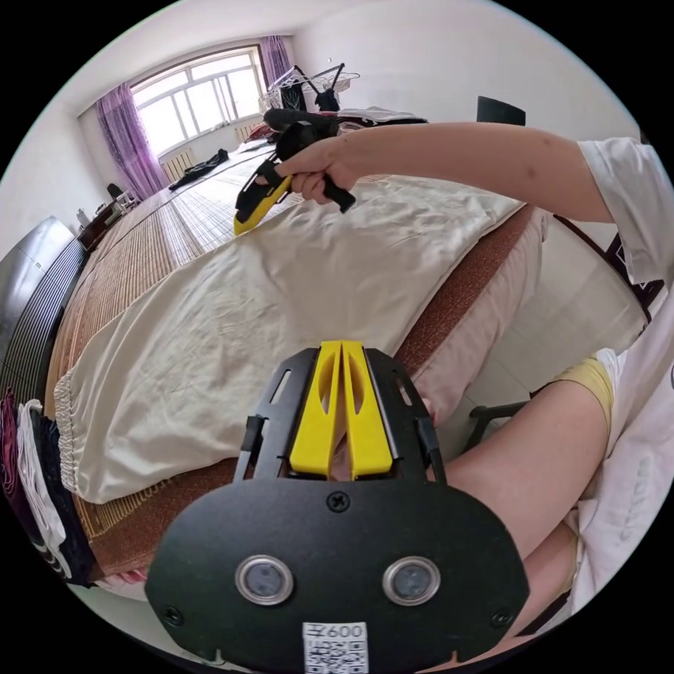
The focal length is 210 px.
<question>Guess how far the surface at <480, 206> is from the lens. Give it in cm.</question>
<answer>60.6 cm</answer>
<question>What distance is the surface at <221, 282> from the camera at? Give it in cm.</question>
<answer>50.6 cm</answer>
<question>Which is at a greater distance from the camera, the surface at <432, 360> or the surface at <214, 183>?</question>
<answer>The surface at <214, 183></answer>
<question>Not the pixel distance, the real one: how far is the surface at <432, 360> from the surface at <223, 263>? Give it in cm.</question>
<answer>61.6 cm</answer>
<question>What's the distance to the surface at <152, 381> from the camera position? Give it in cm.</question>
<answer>36.6 cm</answer>
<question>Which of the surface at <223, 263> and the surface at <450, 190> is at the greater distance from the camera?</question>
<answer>The surface at <450, 190></answer>
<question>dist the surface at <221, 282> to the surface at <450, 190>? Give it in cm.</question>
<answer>94.9 cm</answer>
